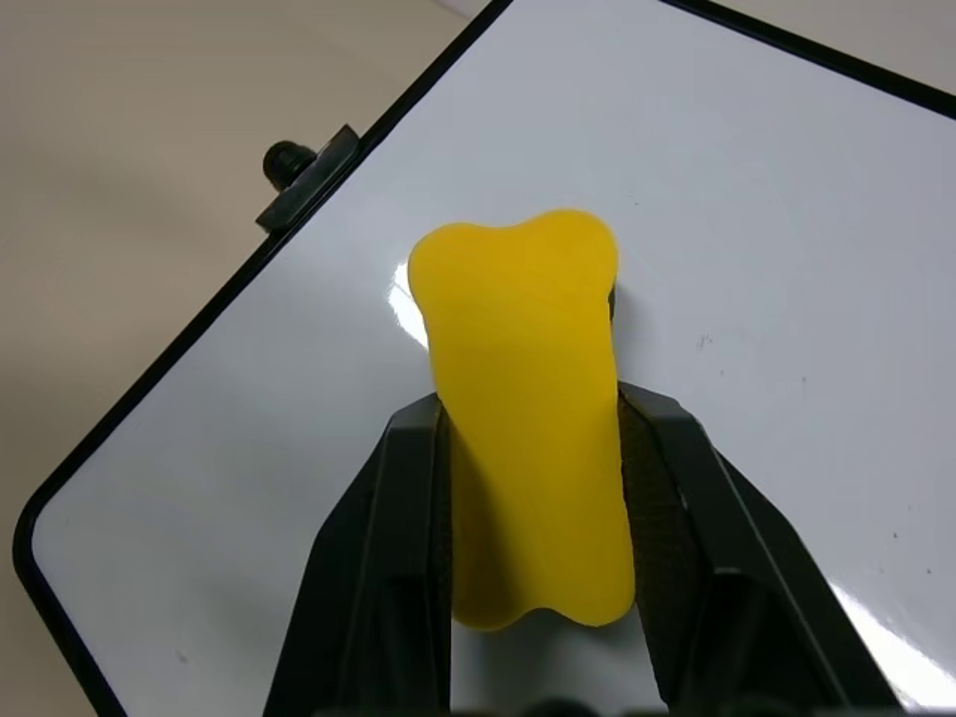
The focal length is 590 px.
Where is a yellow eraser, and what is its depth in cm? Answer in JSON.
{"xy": [510, 298], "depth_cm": 9.7}
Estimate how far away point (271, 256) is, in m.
0.13
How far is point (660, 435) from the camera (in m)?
0.08
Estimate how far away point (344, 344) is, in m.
0.12
